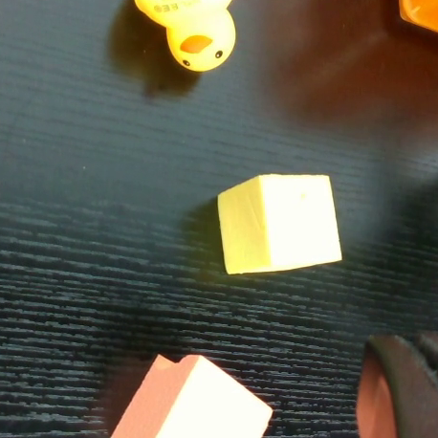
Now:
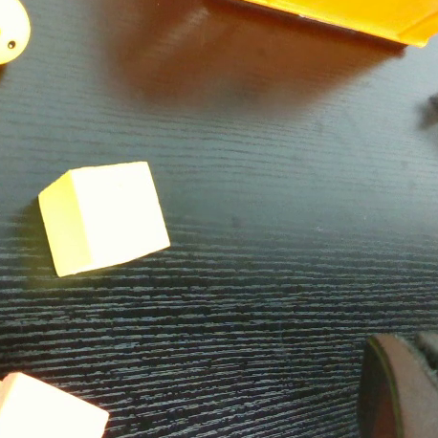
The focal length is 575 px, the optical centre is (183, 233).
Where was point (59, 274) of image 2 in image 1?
[228, 272]
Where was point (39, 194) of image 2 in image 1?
[219, 195]
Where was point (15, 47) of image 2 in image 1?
[221, 57]
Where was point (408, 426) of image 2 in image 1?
on the gripper
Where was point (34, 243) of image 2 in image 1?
[209, 239]
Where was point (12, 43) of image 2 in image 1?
[220, 53]
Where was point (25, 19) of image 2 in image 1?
[233, 32]
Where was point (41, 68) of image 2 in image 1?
[233, 78]
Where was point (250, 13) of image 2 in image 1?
[429, 41]
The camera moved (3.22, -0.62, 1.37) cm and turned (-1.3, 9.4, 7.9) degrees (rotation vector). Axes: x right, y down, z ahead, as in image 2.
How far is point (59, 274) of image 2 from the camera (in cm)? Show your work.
Same point in image 1: (228, 272)
Lens distortion: small
Without the rotation = (228, 272) rotated by (1.3, -9.4, -7.9) degrees = (138, 259)
Disparity in x = 138 - 59 = 79 px
Pixels from centre = 138 - 183 = -45 px
Depth = (focal length * move right - pixels from centre * move ahead) / disparity = (575 * 3.22 - (-45) * 1.37) / 79 = (1851.5 - (-61.65)) / 79 = 1913.15 / 79 = 24.2 cm
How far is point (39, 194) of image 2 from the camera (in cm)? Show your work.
Same point in image 1: (219, 195)
Lens distortion: small
Without the rotation = (219, 195) rotated by (1.3, -9.4, -7.9) degrees = (118, 184)
Disparity in x = 118 - 39 = 79 px
Pixels from centre = 118 - 183 = -65 px
Depth = (focal length * move right - pixels from centre * move ahead) / disparity = (575 * 3.22 - (-65) * 1.37) / 79 = (1851.5 - (-89.05)) / 79 = 1940.55 / 79 = 24.6 cm
